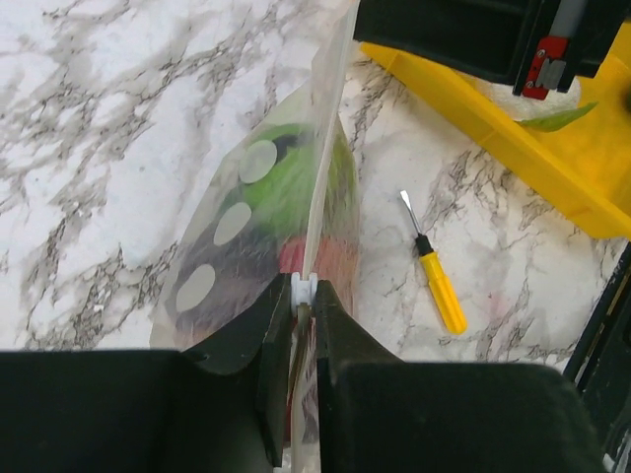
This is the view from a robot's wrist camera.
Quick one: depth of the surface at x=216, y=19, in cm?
39.7 centimeters.
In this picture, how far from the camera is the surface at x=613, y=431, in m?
0.385 meters.
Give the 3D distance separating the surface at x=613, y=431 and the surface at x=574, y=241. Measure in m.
0.194 meters.
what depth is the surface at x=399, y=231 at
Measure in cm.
38.7 centimeters.
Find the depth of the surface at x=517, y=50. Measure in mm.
132 millimeters.
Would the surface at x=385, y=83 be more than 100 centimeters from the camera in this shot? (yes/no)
No.
